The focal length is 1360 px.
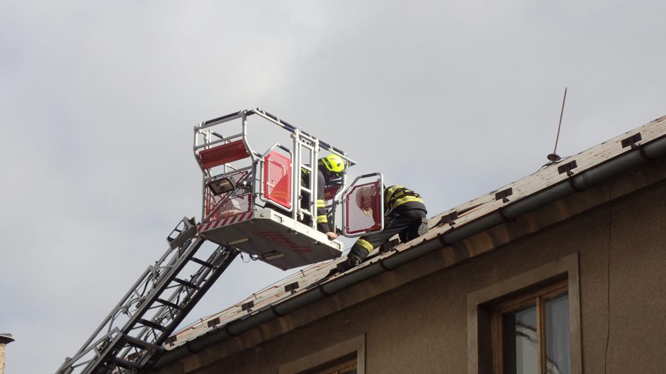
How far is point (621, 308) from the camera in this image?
1135 cm

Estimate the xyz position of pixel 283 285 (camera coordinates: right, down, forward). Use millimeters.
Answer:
(-677, 1340, 18562)

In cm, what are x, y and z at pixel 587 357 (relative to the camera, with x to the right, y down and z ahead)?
(213, 143, 1138)

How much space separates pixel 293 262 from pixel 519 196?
414cm

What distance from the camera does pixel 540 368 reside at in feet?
39.3

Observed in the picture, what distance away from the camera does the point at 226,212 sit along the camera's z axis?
16875mm

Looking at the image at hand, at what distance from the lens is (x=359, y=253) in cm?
1606

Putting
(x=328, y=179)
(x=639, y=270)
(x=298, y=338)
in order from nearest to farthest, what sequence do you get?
1. (x=639, y=270)
2. (x=298, y=338)
3. (x=328, y=179)

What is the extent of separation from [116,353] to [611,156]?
768 centimetres

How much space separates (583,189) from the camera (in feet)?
39.5

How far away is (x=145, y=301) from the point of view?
17812mm

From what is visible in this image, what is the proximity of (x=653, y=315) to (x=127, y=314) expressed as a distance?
8.76m

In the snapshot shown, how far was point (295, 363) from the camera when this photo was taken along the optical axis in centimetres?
1484

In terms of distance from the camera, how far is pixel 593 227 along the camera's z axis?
12070 millimetres

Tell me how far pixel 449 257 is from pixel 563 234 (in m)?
1.40

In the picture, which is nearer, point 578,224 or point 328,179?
point 578,224

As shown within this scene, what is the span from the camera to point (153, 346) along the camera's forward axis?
17.5 metres

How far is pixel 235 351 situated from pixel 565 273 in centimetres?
494

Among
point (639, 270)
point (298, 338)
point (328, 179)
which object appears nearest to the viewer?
point (639, 270)

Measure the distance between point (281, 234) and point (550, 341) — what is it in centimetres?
556

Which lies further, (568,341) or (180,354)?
(180,354)

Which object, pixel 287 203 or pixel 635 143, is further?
pixel 287 203

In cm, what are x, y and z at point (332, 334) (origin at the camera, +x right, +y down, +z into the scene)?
(0, 158, 1455)
